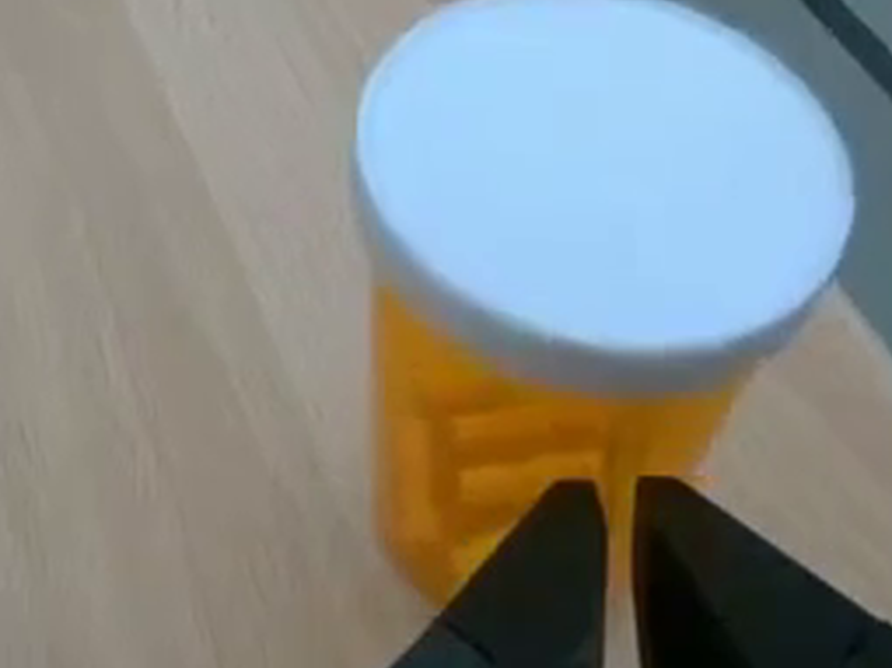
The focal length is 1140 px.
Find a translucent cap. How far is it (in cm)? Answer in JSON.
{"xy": [603, 159], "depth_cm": 9.2}
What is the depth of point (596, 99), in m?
0.095
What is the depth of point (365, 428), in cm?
16.1
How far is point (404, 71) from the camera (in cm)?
9.5
